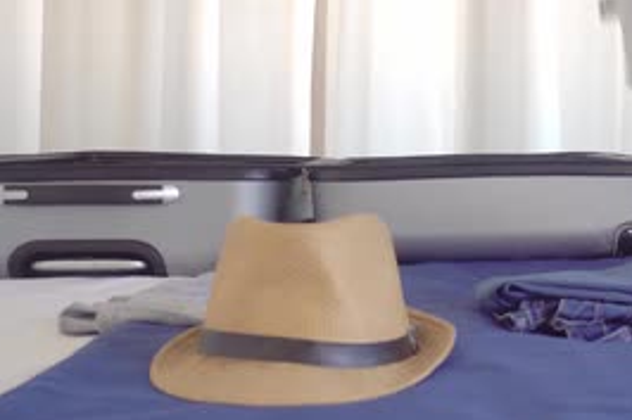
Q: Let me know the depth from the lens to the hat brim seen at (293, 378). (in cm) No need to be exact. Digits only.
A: 110
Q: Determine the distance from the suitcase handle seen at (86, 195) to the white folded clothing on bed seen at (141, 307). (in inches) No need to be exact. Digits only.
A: 15
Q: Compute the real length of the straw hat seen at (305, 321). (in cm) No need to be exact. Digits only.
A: 27
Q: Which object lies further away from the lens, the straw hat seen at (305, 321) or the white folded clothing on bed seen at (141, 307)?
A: white folded clothing on bed
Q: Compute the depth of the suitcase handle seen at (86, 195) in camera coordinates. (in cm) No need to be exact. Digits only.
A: 164
